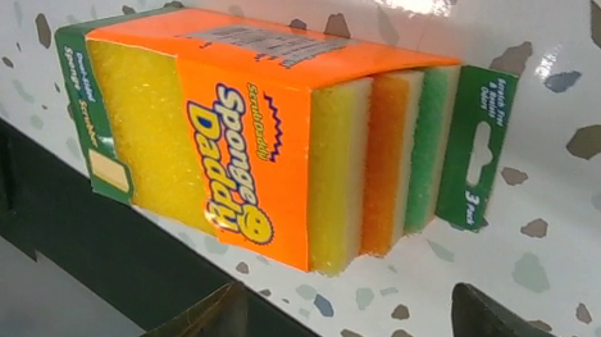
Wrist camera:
Question: By how much, and which way, is the orange pack near [190, 100] off to the side of the gripper in inches? Return JSON. Use signs: + is right.
Answer: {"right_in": -2.1}

Question: Still short of the orange pack near [190, 100] after the jaws advance 1 inch straight ahead? Return JSON.
Answer: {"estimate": true}

